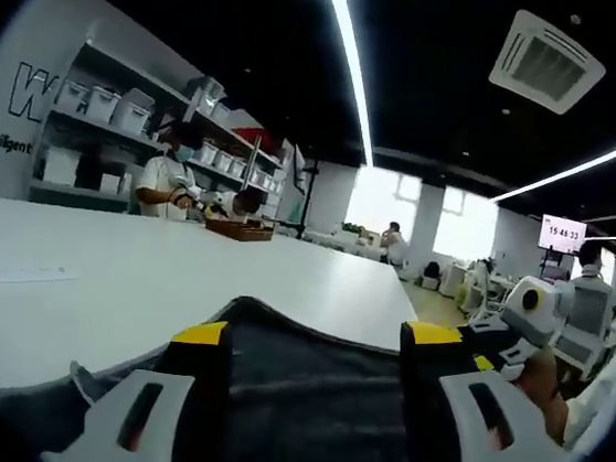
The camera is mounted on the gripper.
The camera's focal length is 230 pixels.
The segment joining the towel seen at 309,366 and the brown tray seen at 239,229 has a length of 0.9m.
The range from the camera to the point at 497,248 is 4.4m.
The point at 375,162 is at a depth of 5.1m.
The z-distance from the camera to the point at 342,169 is 5.5m.
